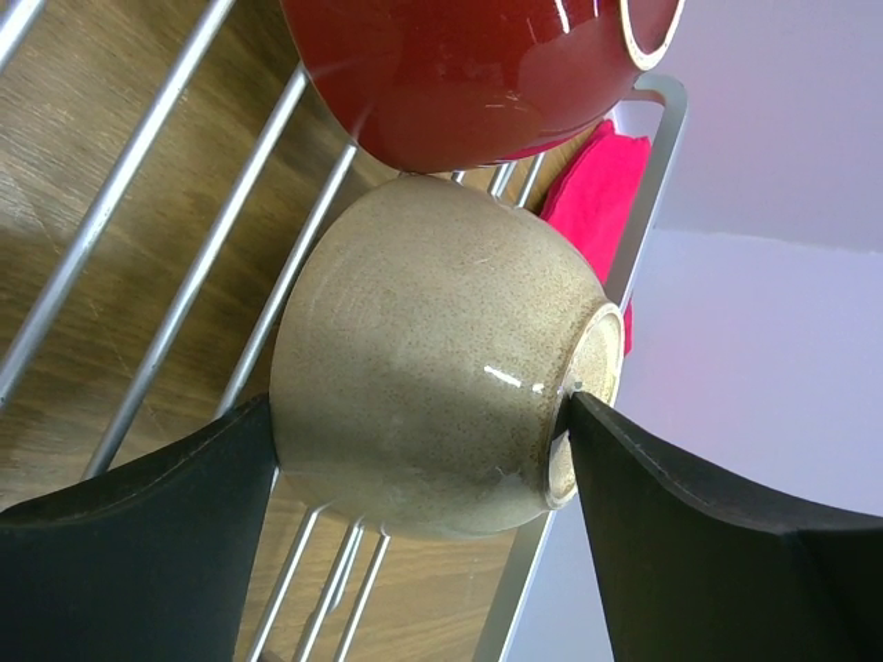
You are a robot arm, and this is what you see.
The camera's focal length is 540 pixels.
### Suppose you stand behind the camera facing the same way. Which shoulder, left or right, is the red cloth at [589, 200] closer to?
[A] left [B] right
B

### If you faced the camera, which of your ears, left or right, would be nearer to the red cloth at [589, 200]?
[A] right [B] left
B

